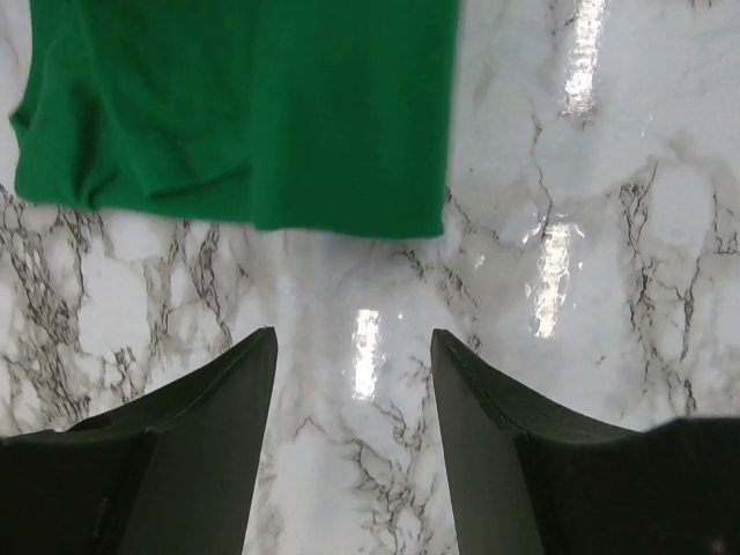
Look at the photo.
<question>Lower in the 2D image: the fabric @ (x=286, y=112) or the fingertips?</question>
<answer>The fingertips</answer>
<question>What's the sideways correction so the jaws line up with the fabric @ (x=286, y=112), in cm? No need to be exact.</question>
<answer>Left by 3 centimetres</answer>
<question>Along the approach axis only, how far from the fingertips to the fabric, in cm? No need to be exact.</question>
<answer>9 centimetres</answer>
